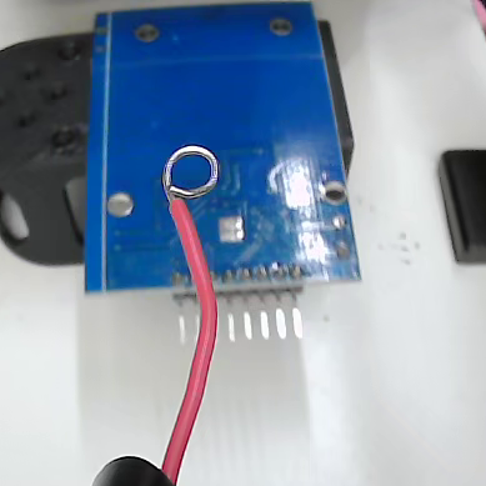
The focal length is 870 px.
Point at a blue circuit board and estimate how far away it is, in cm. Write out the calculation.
Location: (216, 78)
Edges: (89, 152), (337, 140)
Span in pixels = √((337 − 89)² + (152 − 140)²) = 248 px
Physical span ≈ 8.6 cm
Depth = focal length × physical span / span in pixels = 870 × 8.6 / 248 = 30.2 cm
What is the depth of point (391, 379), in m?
0.336
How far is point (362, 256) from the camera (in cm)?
36.1
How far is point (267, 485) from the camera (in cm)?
31.8
